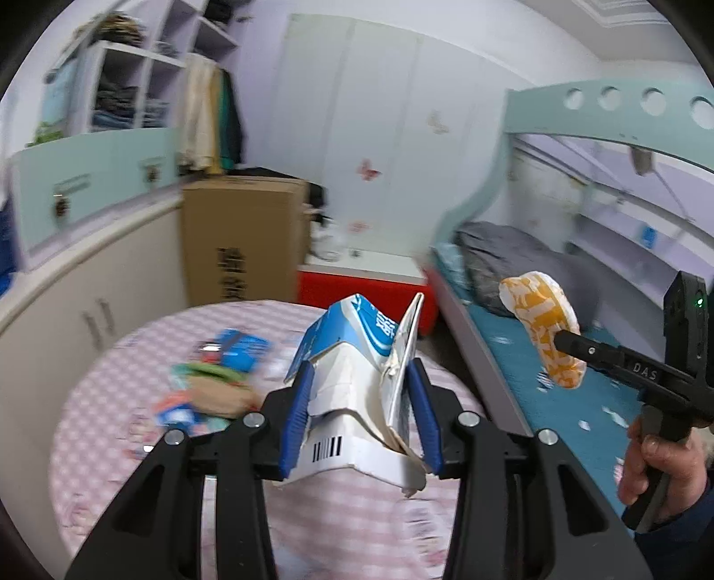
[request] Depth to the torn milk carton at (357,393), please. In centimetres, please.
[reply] 10.9
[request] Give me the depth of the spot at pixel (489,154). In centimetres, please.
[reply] 141.4
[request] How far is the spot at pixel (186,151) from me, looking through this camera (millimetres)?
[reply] 825
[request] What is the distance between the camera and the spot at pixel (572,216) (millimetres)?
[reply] 1587
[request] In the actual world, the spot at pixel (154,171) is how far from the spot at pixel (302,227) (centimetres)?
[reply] 68.5
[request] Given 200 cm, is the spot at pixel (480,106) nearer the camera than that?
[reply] yes
